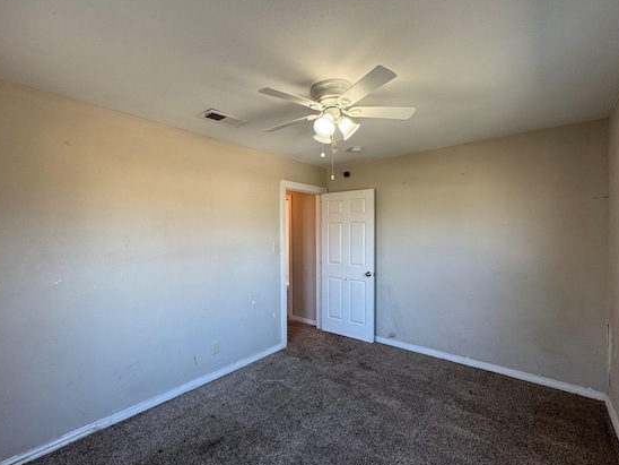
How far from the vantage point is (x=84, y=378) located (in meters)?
2.19

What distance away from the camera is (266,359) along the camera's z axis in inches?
140

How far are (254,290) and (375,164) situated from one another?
2.27 metres

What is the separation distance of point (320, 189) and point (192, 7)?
10.8ft

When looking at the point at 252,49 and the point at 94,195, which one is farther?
the point at 94,195

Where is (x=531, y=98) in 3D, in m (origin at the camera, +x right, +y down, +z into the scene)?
(1.61, -0.97, 2.38)

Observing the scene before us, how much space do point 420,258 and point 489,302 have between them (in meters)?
0.84

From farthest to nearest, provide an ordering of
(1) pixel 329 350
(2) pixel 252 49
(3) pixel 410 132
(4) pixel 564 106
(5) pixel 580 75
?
1. (1) pixel 329 350
2. (3) pixel 410 132
3. (4) pixel 564 106
4. (5) pixel 580 75
5. (2) pixel 252 49

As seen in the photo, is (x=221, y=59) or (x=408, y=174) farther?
(x=408, y=174)

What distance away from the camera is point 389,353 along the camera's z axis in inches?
149

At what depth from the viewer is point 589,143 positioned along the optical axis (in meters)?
2.86

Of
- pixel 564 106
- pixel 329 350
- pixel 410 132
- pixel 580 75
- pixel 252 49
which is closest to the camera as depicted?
pixel 252 49

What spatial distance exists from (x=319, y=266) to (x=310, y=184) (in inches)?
47.4

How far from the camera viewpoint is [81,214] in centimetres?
220

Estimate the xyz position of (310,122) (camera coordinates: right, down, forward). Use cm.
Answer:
(0, -94, 270)

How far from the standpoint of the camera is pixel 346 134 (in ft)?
7.06

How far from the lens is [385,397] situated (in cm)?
278

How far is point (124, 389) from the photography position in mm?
2426

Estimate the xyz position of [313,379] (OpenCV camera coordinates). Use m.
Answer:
(0.03, 1.46, 3.09)

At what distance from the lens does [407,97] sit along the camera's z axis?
7.46 feet

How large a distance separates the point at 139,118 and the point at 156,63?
94 cm

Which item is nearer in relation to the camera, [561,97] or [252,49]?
[252,49]

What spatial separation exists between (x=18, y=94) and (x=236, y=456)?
9.01 feet
